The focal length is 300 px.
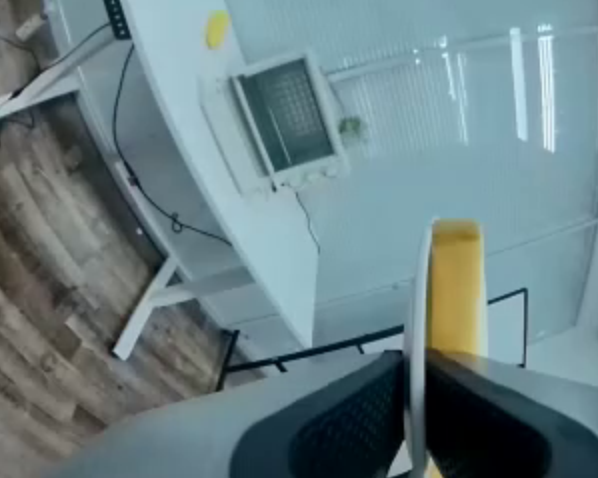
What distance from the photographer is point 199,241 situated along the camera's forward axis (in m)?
1.633

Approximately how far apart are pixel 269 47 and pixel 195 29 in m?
0.377

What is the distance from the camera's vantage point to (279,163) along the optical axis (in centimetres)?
105.0

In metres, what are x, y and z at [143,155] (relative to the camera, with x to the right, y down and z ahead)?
(-0.735, -0.364, 1.387)

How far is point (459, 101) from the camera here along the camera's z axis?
1.048 metres

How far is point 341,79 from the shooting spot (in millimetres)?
1074

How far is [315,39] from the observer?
3.311 ft

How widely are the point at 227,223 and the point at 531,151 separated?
135.8 cm

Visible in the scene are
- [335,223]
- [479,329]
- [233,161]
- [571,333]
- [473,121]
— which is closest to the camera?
[479,329]

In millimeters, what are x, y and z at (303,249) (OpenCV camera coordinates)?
(15, 40, 1239)

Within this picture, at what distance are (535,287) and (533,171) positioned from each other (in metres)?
0.891

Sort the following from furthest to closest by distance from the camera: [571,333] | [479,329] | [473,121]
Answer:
[571,333], [473,121], [479,329]

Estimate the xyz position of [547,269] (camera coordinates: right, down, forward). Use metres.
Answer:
(1.534, 0.240, 1.490)

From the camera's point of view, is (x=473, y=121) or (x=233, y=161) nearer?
(x=233, y=161)

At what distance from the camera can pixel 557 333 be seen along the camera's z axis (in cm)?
186.1

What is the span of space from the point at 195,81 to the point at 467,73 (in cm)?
100.6

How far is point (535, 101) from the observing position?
975mm

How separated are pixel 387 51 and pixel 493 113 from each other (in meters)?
0.547

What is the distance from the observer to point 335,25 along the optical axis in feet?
3.177

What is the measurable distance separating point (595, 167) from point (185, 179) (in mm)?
2131

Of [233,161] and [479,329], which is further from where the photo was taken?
[233,161]

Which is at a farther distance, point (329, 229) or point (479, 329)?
point (329, 229)

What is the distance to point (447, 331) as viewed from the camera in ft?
0.319
